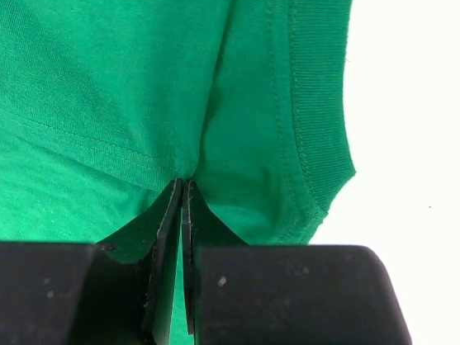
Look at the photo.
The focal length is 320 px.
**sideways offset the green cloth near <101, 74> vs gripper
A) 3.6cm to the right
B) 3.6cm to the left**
B

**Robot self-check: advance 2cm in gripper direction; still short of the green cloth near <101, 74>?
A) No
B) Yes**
B

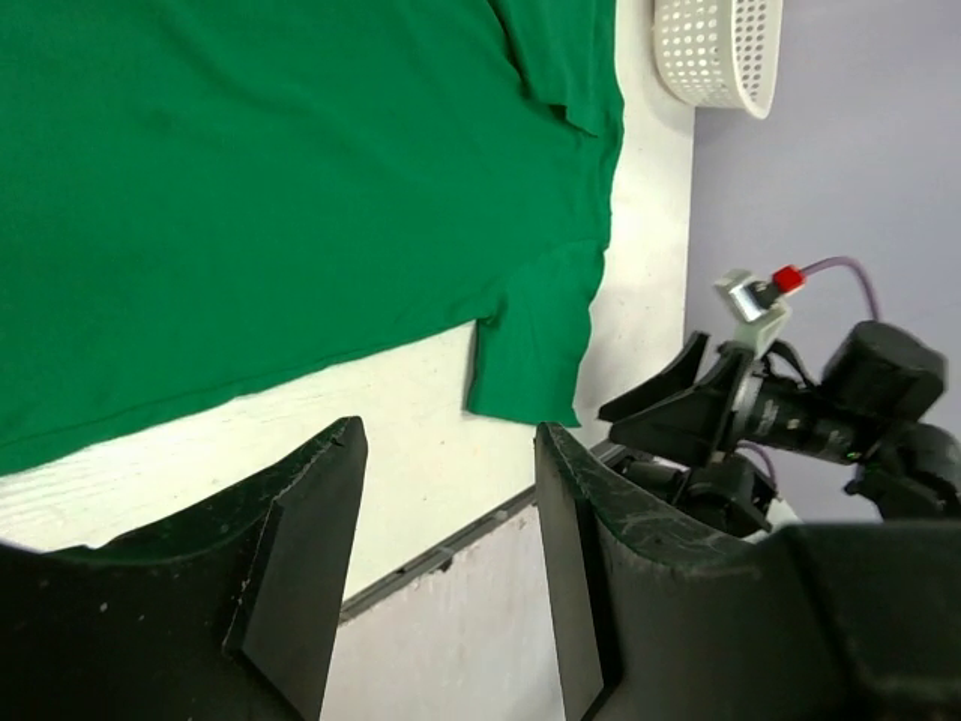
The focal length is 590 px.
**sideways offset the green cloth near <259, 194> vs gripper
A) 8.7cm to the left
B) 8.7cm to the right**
A

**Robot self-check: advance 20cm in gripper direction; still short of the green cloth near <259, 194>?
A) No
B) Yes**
A

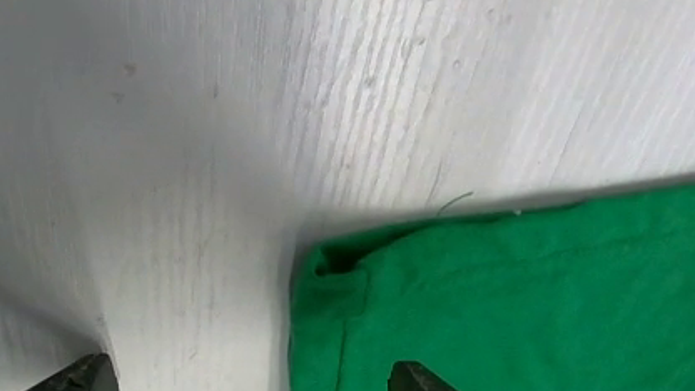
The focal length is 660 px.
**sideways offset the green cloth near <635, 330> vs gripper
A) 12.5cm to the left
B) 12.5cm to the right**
B

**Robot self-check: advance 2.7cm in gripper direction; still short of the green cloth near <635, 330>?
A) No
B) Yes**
B

